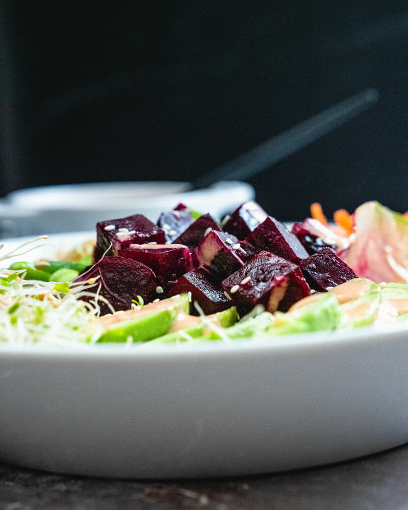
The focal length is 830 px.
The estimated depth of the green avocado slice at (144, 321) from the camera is 27.2 cm.
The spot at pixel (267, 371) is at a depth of 24.3 cm.
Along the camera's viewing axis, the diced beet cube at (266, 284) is 30.1 cm out.
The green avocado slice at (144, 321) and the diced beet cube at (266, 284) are 5.2 cm apart.
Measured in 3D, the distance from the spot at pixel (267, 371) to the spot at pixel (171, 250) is 11.1 cm.
